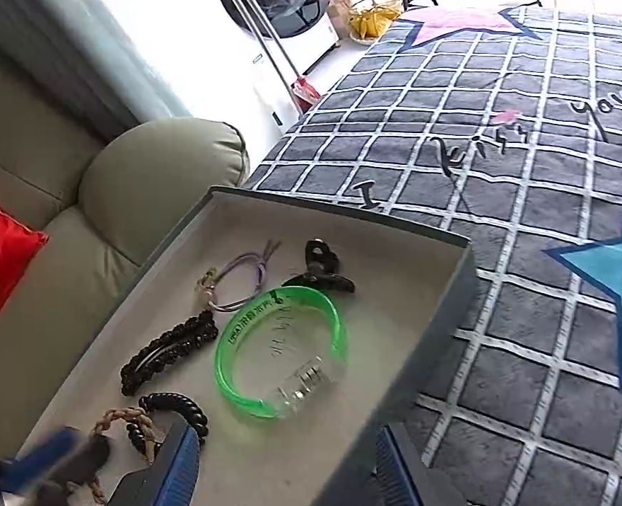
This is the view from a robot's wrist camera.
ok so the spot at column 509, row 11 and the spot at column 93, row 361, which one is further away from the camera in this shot the spot at column 509, row 11
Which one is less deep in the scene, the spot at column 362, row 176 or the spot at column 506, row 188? the spot at column 506, row 188
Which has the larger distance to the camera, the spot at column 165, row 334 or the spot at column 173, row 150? the spot at column 173, row 150
